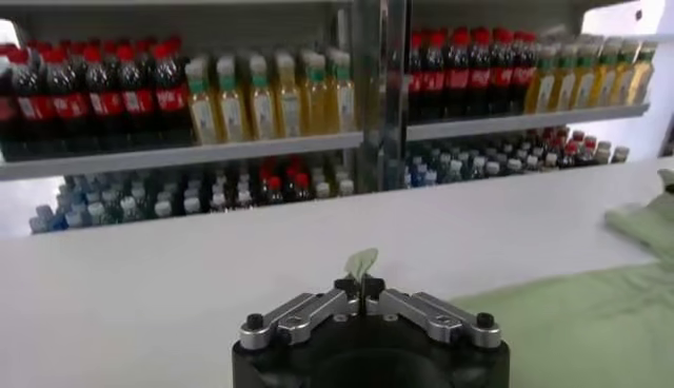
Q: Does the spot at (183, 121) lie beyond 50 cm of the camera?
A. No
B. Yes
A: B. Yes
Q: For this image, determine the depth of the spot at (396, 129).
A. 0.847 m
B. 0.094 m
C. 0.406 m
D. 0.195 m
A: A. 0.847 m
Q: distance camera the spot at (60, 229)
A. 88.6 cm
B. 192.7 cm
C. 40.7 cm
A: A. 88.6 cm
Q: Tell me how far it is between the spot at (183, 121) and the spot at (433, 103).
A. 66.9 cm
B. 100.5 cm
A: A. 66.9 cm
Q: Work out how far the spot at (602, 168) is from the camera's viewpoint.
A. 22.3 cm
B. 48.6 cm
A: B. 48.6 cm
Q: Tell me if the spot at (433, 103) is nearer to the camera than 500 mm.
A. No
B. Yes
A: A. No
